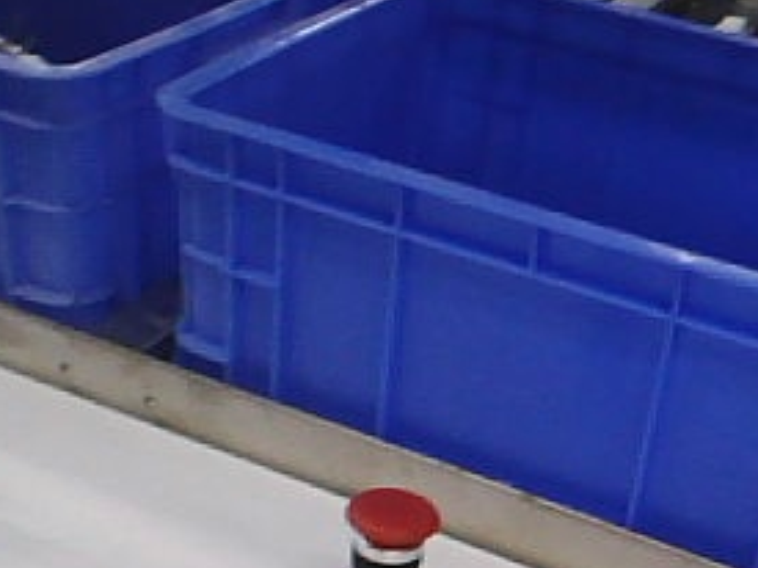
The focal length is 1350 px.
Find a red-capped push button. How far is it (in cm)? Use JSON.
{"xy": [398, 519], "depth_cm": 54.3}
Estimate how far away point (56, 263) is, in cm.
74.2
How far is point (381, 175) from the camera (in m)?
0.616
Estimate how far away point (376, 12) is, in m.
0.828
